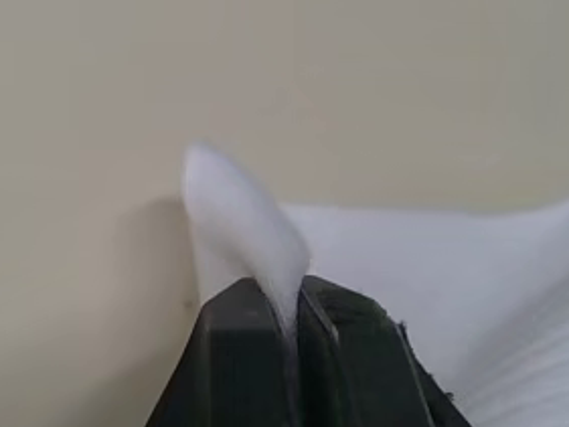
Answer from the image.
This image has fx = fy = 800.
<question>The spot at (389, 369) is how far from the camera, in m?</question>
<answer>Depth: 0.072 meters.</answer>
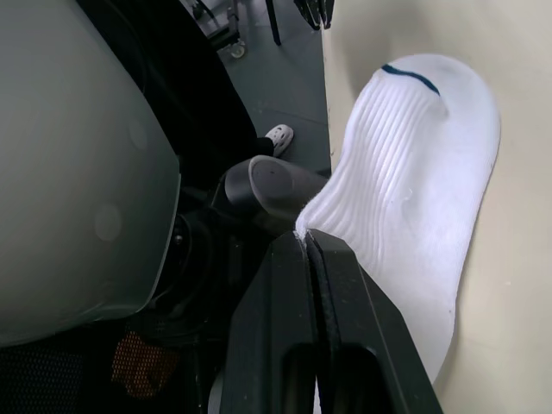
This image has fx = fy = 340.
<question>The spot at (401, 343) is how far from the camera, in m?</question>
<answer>Depth: 0.058 meters.</answer>
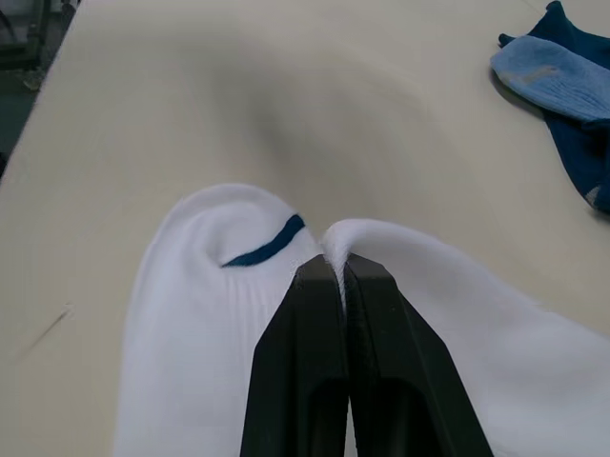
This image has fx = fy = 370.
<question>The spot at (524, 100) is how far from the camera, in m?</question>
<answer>Depth: 0.238 meters.</answer>
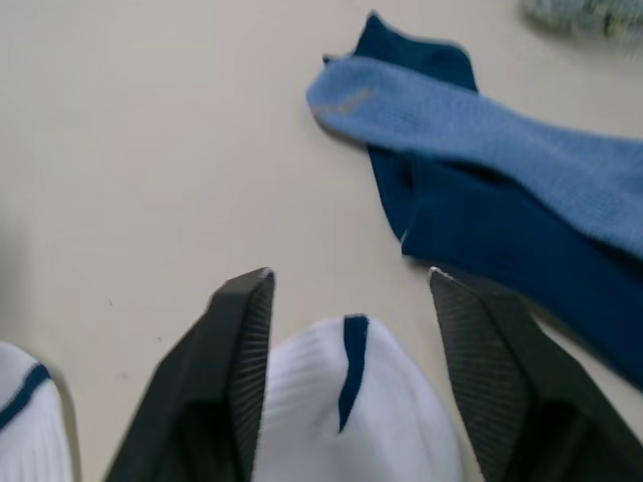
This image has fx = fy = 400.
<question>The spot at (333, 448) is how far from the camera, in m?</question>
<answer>Depth: 0.125 meters.</answer>
